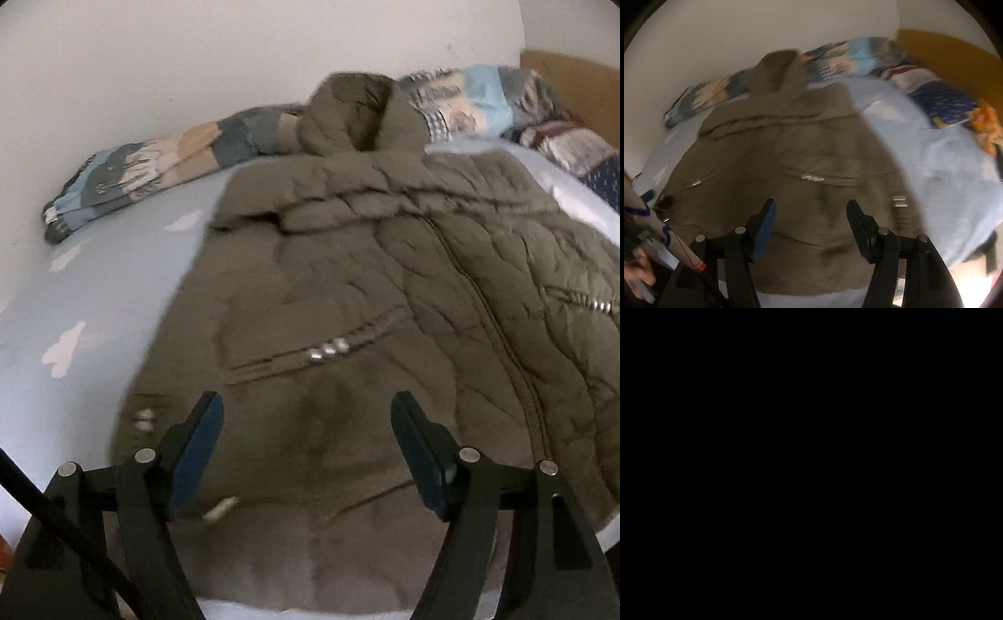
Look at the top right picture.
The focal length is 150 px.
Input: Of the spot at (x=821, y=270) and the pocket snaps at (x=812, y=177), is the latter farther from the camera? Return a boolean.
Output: true
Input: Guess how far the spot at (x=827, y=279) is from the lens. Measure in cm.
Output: about 12.9 cm
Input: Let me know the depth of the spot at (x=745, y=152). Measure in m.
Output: about 0.288 m
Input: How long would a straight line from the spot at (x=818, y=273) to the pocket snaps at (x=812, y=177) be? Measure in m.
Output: about 0.136 m
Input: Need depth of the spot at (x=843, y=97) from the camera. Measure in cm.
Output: about 37.9 cm
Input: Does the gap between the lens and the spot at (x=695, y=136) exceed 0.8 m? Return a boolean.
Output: false
